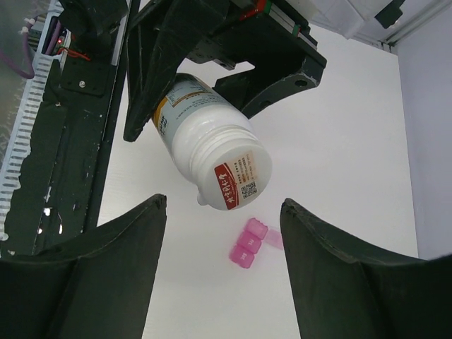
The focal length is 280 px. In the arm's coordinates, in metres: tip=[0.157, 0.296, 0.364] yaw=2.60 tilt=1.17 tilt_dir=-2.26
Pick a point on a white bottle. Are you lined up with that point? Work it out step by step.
White bottle: at (215, 150)
Where the gripper would land if lowered vertically: (221, 202)
Gap right in the image ≈ -0.011 m
Gap up in the image ≈ 0.020 m
Image right, in the arm's axes = (cos(yaw), sin(yaw)) = (cos(2.60), sin(2.60)) = (-0.857, 0.516)
Image up, in the arm's axes = (-sin(yaw), cos(yaw)) = (-0.516, -0.857)
Move = gap right · image right + gap up · image up = -0.011 · (-0.857, 0.516) + 0.020 · (-0.516, -0.857) = (-0.001, -0.023) m
Goal = tip + move = (0.157, 0.296) + (-0.001, -0.023) = (0.156, 0.273) m
Length of the move = √((-0.001)² + (-0.023)²) = 0.023 m
Lined up (within 0.02 m)? 0.023 ≥ 0.02, so no
